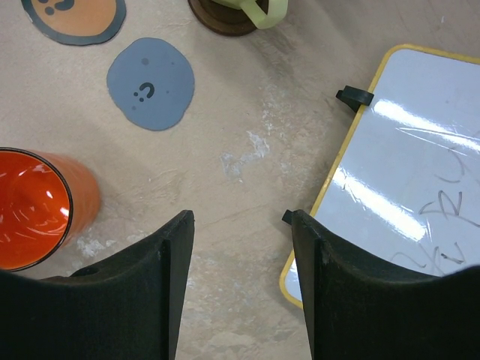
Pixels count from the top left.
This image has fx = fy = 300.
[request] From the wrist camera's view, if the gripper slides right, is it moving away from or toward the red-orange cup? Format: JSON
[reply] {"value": "away from"}
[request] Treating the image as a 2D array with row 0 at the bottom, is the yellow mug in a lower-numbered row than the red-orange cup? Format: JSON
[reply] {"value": "no"}
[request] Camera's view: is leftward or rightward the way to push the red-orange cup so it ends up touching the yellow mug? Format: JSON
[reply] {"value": "rightward"}
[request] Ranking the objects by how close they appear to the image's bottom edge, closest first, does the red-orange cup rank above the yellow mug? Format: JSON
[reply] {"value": "yes"}
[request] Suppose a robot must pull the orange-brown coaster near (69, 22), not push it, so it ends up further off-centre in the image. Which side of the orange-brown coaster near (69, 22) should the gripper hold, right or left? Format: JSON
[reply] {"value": "left"}
